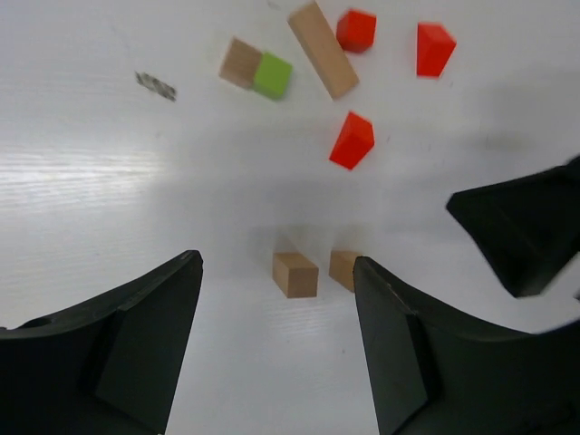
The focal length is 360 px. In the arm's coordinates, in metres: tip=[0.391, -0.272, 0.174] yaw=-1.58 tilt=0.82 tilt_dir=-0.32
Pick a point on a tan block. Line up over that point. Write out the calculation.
Tan block: pixel (242, 58)
Going straight down, the gripper lands at: (225, 220)
Gap right in the picture ≈ 0.011 m
Gap up in the picture ≈ 0.124 m
Picture right, in the arm's axes = (cos(yaw), sin(yaw)) = (cos(-1.58), sin(-1.58)) = (-0.009, -1.000)
Picture up, in the arm's axes = (-sin(yaw), cos(yaw)) = (1.000, -0.009)
Move = gap right * picture right + gap up * picture up = 0.011 * (-0.009, -1.000) + 0.124 * (1.000, -0.009) = (0.124, -0.012) m
New position = tip + move = (0.391, -0.272) + (0.124, -0.012) = (0.515, -0.284) m
Distance to move = sqrt(0.124^2 + (-0.012)^2) = 0.125 m
Lined up already (within 0.02 m)? 0.125 >= 0.02, so no
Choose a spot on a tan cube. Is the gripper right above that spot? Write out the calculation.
Tan cube: pixel (294, 274)
Going straight down, the gripper lands at: (225, 220)
Gap right in the picture ≈ 0.045 m
Gap up in the picture ≈ -0.037 m
Picture right, in the arm's axes = (cos(yaw), sin(yaw)) = (cos(-1.58), sin(-1.58)) = (-0.009, -1.000)
Picture up, in the arm's axes = (-sin(yaw), cos(yaw)) = (1.000, -0.009)
Move = gap right * picture right + gap up * picture up = 0.045 * (-0.009, -1.000) + (-0.037) * (1.000, -0.009) = (-0.037, -0.045) m
New position = tip + move = (0.391, -0.272) + (-0.037, -0.045) = (0.354, -0.317) m
Distance to move = sqrt((-0.037)^2 + (-0.045)^2) = 0.058 m
Lined up (within 0.02 m)? 0.058 >= 0.02, so no
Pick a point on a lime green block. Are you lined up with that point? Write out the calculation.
Lime green block: pixel (273, 74)
Going straight down, the gripper lands at: (225, 220)
Gap right in the picture ≈ 0.034 m
Gap up in the picture ≈ 0.114 m
Picture right, in the arm's axes = (cos(yaw), sin(yaw)) = (cos(-1.58), sin(-1.58)) = (-0.009, -1.000)
Picture up, in the arm's axes = (-sin(yaw), cos(yaw)) = (1.000, -0.009)
Move = gap right * picture right + gap up * picture up = 0.034 * (-0.009, -1.000) + 0.114 * (1.000, -0.009) = (0.114, -0.035) m
New position = tip + move = (0.391, -0.272) + (0.114, -0.035) = (0.505, -0.307) m
Distance to move = sqrt(0.114^2 + (-0.035)^2) = 0.119 m
Lined up (within 0.02 m)? 0.119 >= 0.02, so no
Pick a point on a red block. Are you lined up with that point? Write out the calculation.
Red block: pixel (355, 140)
Going straight down, the gripper lands at: (225, 220)
Gap right in the picture ≈ 0.106 m
Gap up in the picture ≈ 0.068 m
Picture right, in the arm's axes = (cos(yaw), sin(yaw)) = (cos(-1.58), sin(-1.58)) = (-0.009, -1.000)
Picture up, in the arm's axes = (-sin(yaw), cos(yaw)) = (1.000, -0.009)
Move = gap right * picture right + gap up * picture up = 0.106 * (-0.009, -1.000) + 0.068 * (1.000, -0.009) = (0.067, -0.107) m
New position = tip + move = (0.391, -0.272) + (0.067, -0.107) = (0.458, -0.379) m
Distance to move = sqrt(0.067^2 + (-0.107)^2) = 0.126 m
Lined up (within 0.02 m)? 0.126 >= 0.02, so no
